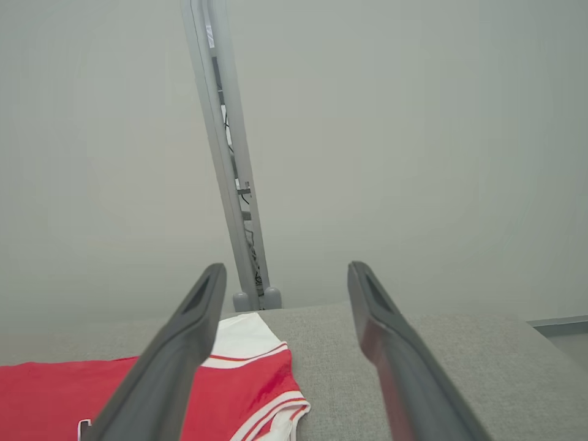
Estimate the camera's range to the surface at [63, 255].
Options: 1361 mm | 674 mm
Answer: 674 mm
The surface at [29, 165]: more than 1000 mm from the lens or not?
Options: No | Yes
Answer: No
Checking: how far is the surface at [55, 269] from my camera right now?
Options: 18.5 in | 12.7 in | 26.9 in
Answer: 26.9 in
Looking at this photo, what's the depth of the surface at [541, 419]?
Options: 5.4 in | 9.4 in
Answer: 9.4 in
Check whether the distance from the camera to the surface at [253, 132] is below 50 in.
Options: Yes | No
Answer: Yes
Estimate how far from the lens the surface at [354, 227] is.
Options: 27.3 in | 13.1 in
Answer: 27.3 in
